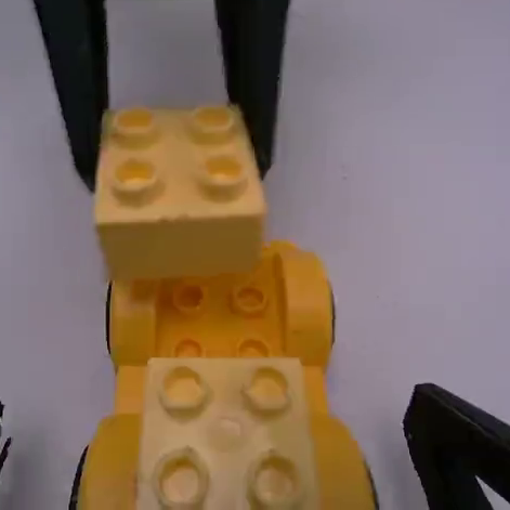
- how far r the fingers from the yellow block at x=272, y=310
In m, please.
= 0.033
